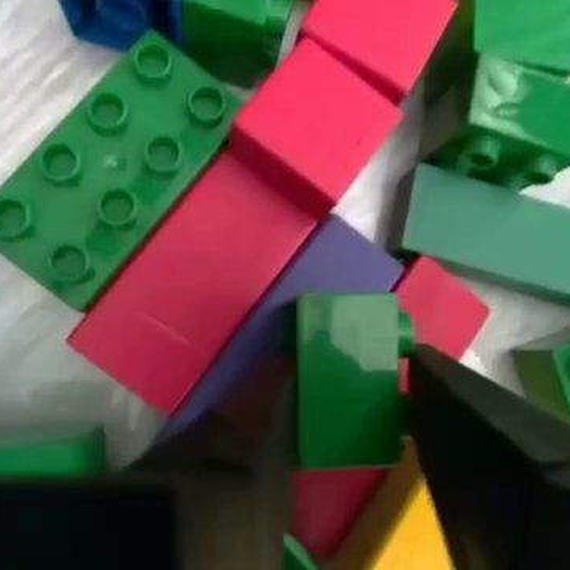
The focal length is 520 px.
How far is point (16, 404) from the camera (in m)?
0.128
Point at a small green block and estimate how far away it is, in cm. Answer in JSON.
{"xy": [344, 382], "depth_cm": 9.6}
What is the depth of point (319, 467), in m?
0.094
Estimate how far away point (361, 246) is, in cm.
13.2
